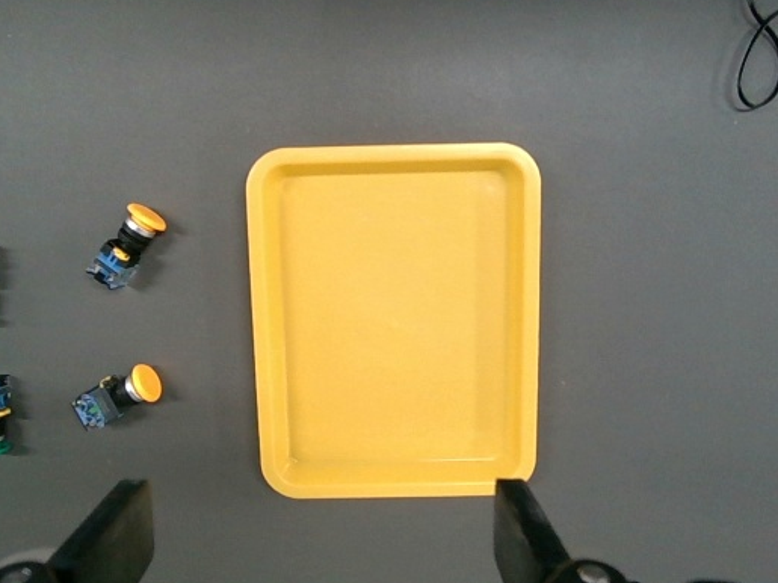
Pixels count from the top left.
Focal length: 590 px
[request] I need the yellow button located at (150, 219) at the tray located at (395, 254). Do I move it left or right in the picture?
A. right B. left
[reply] A
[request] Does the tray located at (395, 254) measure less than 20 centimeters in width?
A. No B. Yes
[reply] A
